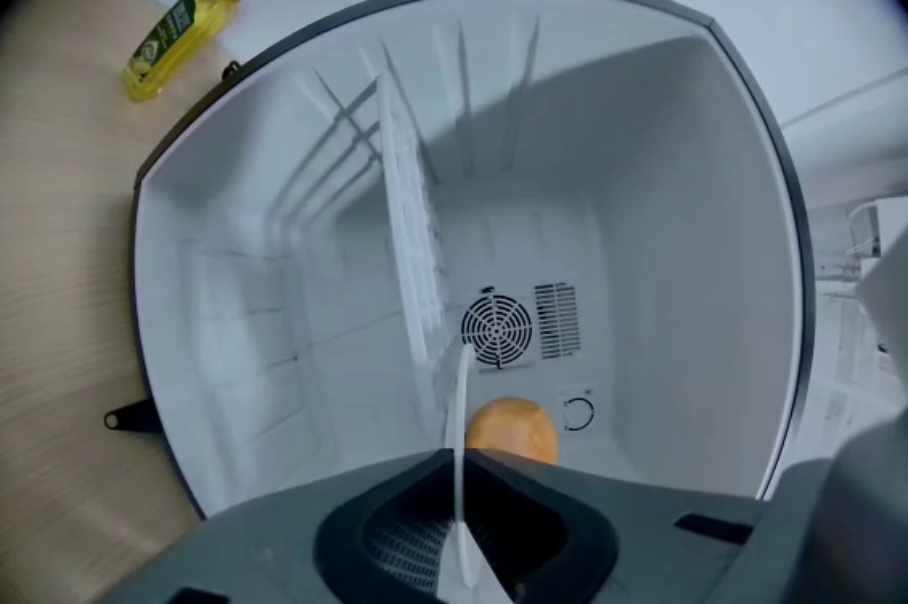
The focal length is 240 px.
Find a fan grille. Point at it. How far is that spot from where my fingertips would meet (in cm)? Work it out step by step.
Where the fingertips would meet: at (465, 442), depth ≈ 11.0 cm
Fan grille: at (495, 331), depth ≈ 27.5 cm
Ahead = object depth − fingertip depth = 27.5 − 11.0 = 16.5 cm
Right of the fingertips ≈ 4.6 cm
Down from the fingertips ≈ -5.3 cm
Total distance = √(ahead² + right² + down²) = √(16.5² + 4.6² + (-5.3)²) = 17.9 cm
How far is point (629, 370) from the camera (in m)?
0.23
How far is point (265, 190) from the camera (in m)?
0.17
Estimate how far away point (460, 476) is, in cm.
9.9
